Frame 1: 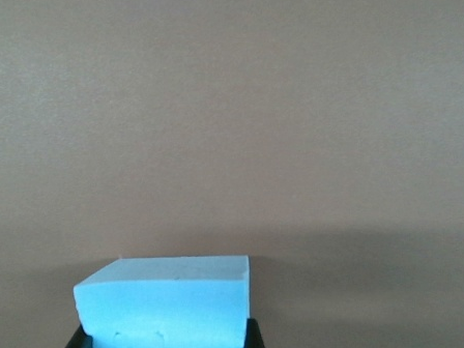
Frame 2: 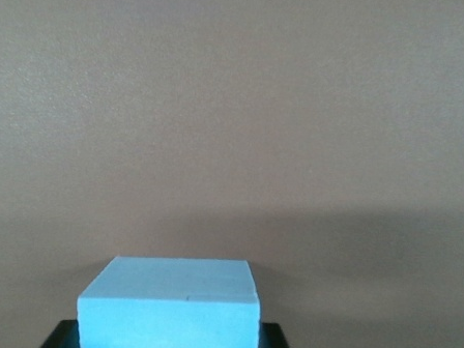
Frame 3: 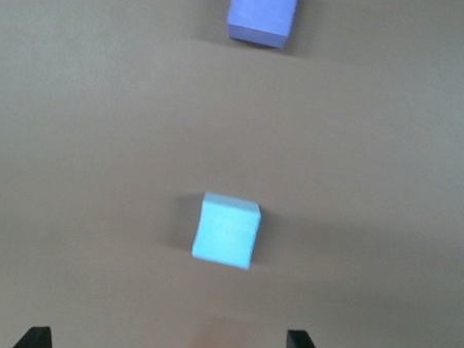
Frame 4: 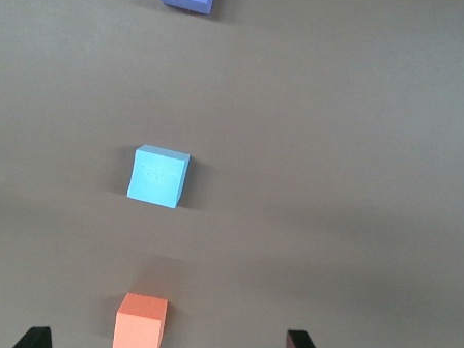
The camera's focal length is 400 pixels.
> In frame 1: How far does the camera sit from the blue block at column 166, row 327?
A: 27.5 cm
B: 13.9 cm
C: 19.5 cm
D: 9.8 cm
B
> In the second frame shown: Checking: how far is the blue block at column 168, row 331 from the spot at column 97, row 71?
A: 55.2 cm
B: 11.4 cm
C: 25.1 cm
B
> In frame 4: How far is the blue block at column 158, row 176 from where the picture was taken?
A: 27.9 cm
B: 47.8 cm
B
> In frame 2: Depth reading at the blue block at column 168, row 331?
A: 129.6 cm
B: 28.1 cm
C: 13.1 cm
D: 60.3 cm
C
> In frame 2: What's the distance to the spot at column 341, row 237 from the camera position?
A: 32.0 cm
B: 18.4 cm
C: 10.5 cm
B
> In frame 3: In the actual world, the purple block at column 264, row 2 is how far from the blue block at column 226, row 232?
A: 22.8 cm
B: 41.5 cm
A
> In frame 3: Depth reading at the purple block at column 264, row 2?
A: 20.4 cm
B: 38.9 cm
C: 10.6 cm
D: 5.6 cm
B
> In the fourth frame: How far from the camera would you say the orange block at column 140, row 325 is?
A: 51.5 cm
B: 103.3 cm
A
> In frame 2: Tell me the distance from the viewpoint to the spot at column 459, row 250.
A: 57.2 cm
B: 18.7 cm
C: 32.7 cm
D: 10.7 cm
B
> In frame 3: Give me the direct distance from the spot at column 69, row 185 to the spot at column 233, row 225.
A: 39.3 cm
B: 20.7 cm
B
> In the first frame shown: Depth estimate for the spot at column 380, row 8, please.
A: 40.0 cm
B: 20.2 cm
B
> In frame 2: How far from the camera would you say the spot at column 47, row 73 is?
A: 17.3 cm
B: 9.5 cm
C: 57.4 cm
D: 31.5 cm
A
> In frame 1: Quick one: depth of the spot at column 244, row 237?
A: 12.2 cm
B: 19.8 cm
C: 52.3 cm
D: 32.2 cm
B
